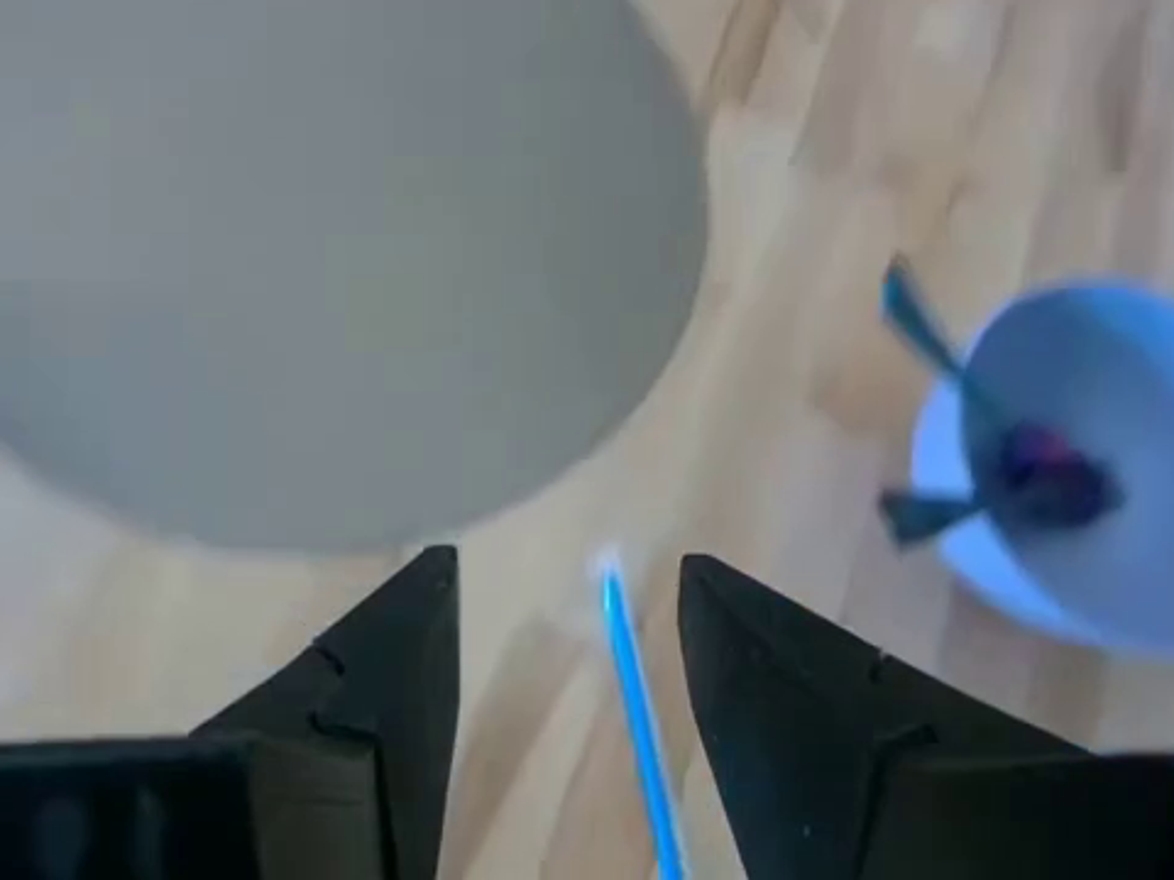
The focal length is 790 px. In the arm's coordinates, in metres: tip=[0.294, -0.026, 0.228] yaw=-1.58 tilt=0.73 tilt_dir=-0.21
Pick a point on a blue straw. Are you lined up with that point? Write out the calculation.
Blue straw: pixel (617, 619)
Spot straight below the gripper: (439, 692)
Gap right in the picture ≈ 0.072 m
Gap up in the picture ≈ 0.029 m
Picture right, in the arm's axes = (cos(yaw), sin(yaw)) = (cos(-1.58), sin(-1.58)) = (-0.009, -1.000)
Picture up, in the arm's axes = (-sin(yaw), cos(yaw)) = (1.000, -0.009)
Move = gap right × picture right + gap up × picture up = 0.072 × (-0.009, -1.000) + 0.029 × (1.000, -0.009) = (0.028, -0.072) m
Target = tip + move = (0.294, -0.026) + (0.028, -0.072) = (0.322, -0.098) m
Length of the move = √(0.028² + (-0.072)²) = 0.077 m
Lined up (within 0.02 m)? 0.077 ≥ 0.02, so no
